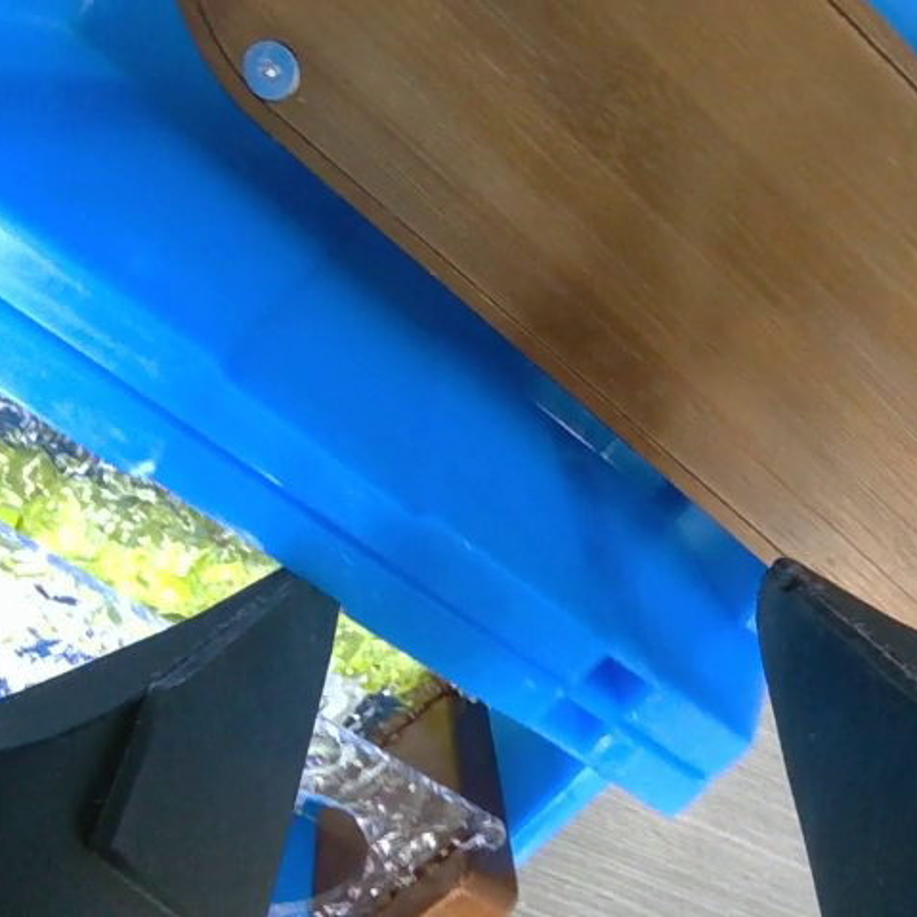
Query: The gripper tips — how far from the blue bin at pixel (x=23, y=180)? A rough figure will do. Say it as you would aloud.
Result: Ten centimetres
